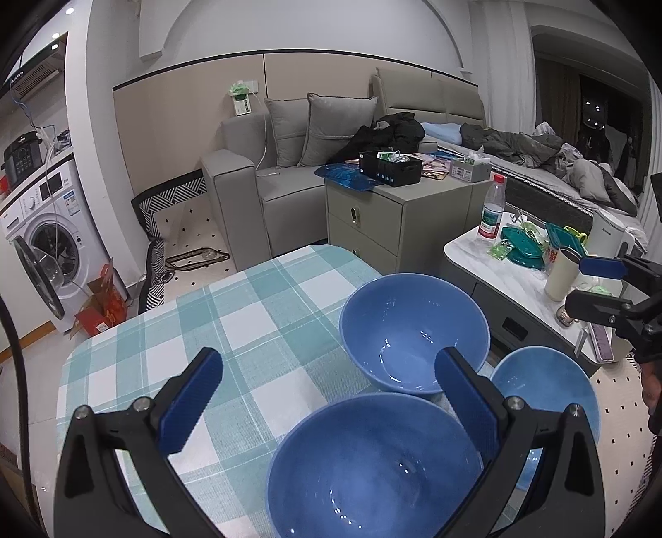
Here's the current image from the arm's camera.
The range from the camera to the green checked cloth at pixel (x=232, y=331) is 36.8 cm.
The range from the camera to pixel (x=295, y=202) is 111.0 cm.
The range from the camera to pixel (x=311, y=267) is 48.5 cm.
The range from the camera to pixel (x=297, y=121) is 129.8 cm.
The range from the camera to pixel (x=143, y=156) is 117.3 cm.
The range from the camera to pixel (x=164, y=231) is 150.0 cm.
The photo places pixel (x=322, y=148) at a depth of 131.8 cm.
